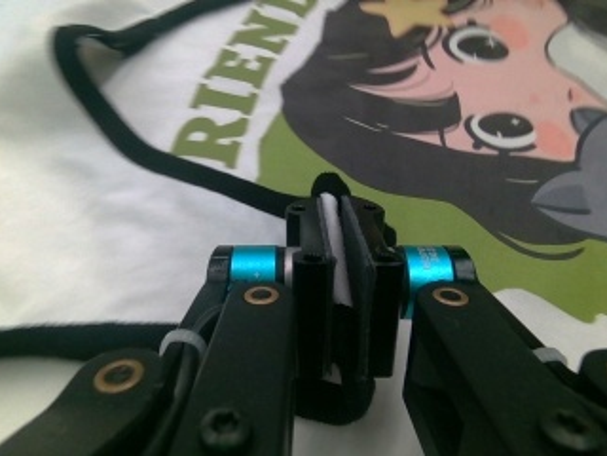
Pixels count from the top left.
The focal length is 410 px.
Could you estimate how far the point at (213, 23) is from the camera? The distance between the lens and the point at (213, 23) is 7.2 inches.
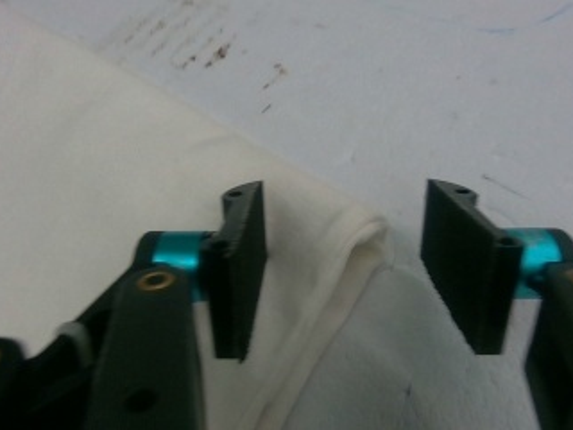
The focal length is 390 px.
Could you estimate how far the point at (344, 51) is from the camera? The distance between the lens and the point at (344, 51) is 6.4 inches.
